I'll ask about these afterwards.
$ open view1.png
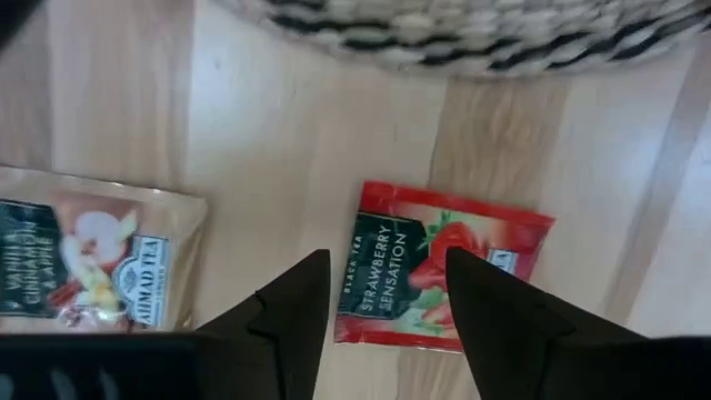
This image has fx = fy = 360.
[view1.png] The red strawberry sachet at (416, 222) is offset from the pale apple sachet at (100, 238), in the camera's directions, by 0.109 m right, 0.005 m up and 0.010 m forward.
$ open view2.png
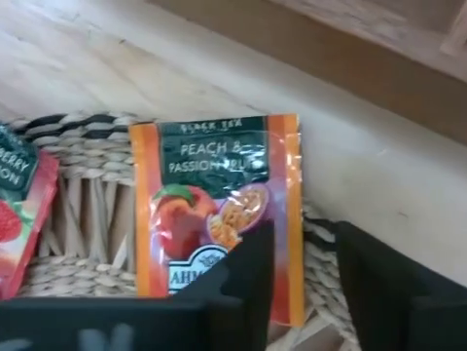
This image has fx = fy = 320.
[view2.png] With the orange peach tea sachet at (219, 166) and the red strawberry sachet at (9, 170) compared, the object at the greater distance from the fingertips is the red strawberry sachet.
